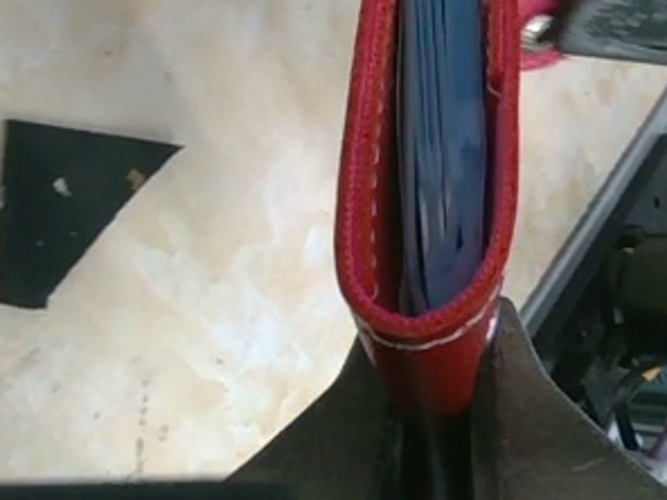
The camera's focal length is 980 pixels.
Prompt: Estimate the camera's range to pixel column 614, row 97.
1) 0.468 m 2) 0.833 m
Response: 1)

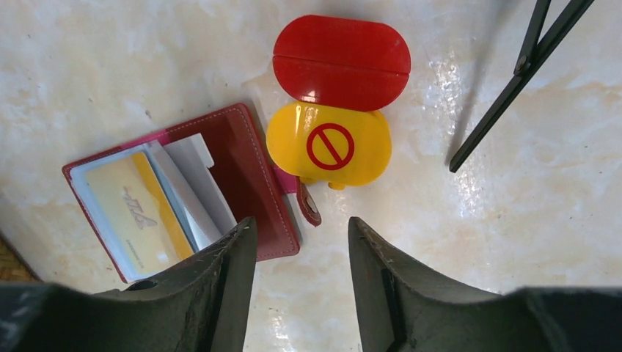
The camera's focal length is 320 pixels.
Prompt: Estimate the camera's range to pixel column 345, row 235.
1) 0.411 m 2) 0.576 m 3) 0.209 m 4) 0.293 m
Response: 3)

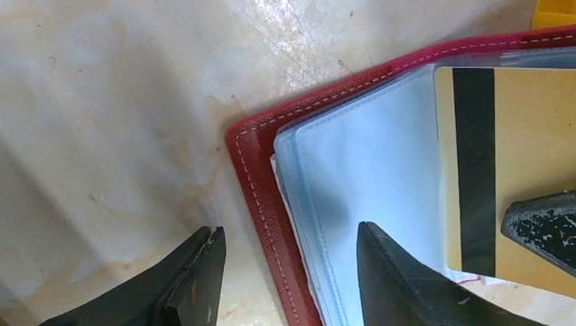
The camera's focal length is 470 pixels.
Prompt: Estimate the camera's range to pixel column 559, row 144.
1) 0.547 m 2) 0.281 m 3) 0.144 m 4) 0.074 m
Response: 3)

